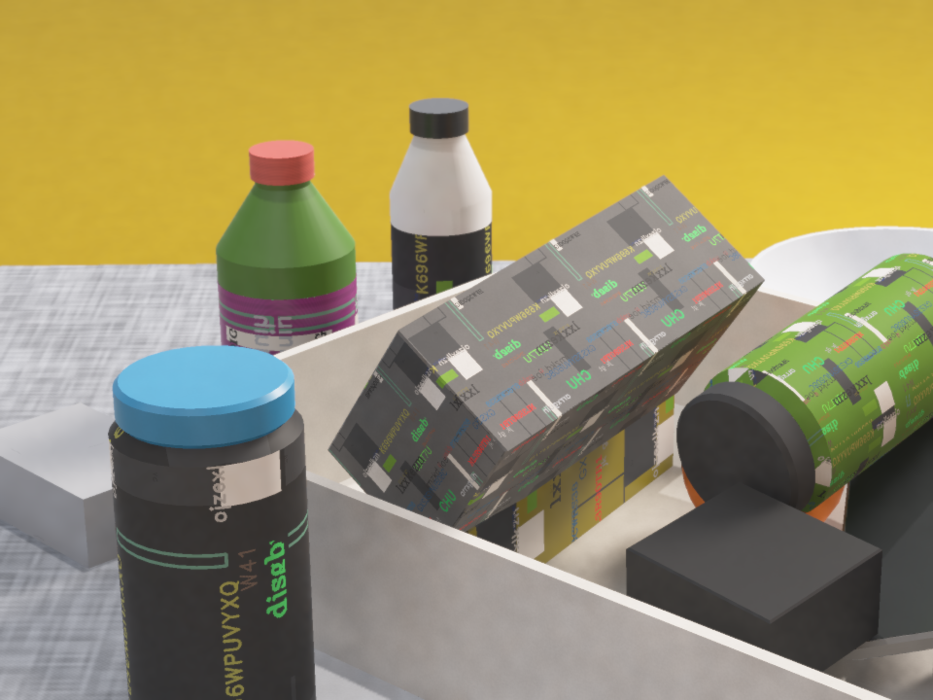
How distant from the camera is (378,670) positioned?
886mm

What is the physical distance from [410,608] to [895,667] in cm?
19.3

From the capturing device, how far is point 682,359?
0.954 m

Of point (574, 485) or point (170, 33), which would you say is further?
point (170, 33)

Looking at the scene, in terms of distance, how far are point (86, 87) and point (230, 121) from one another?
39.0cm

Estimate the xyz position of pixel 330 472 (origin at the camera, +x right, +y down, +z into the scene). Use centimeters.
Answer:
(-6.3, 5.7, 104.8)

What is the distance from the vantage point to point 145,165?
377.6 cm

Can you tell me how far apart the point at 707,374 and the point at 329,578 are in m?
0.296

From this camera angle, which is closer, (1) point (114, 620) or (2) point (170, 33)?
(1) point (114, 620)

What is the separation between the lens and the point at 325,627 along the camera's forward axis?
35.51 inches

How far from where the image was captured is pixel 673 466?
1.066 metres

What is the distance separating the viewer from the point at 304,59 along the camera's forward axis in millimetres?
4453

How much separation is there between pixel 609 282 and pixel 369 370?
0.177 m

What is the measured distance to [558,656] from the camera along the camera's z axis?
812 mm

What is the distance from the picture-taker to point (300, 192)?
103.8 cm

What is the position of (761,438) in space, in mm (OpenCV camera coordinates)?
(113, 34, 864)

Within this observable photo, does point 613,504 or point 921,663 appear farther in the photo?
point 613,504
